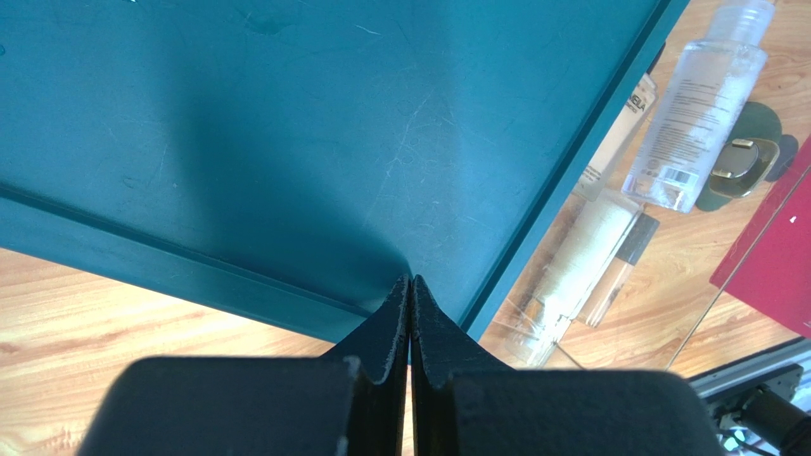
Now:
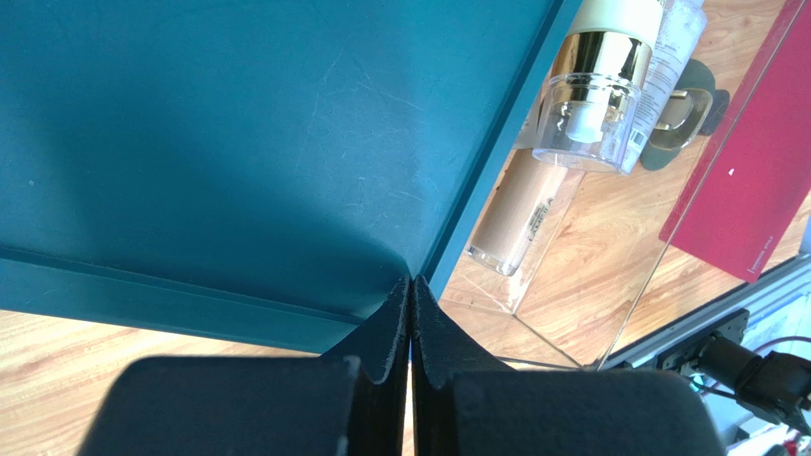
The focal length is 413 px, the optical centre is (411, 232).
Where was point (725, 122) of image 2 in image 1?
[791, 173]
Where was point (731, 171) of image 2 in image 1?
[793, 219]
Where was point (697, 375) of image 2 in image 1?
[738, 428]
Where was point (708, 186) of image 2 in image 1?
[766, 232]
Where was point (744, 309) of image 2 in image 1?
[797, 365]
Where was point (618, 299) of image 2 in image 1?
[659, 339]
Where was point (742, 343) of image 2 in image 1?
[793, 401]
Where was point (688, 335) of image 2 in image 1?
[732, 385]
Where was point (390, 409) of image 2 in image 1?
on the gripper
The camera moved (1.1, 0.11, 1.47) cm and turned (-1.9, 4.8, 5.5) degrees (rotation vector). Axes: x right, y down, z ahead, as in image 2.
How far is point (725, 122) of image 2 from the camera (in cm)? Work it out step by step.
Same point in image 1: (791, 173)
Lens distortion: small
Corrected for the turn = (791, 173) rotated by (1.9, -4.8, -5.5) degrees = (726, 131)
Shift in y = 131 - 122 = 9 px, too small to triangulate
Depth by eye: about 45.1 cm
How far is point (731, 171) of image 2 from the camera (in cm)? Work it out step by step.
Same point in image 1: (793, 219)
Lens distortion: small
Corrected for the turn = (793, 219) rotated by (1.9, -4.8, -5.5) degrees = (731, 174)
Shift in y = 174 - 171 = 3 px, too small to triangulate
Depth by eye: about 48.6 cm
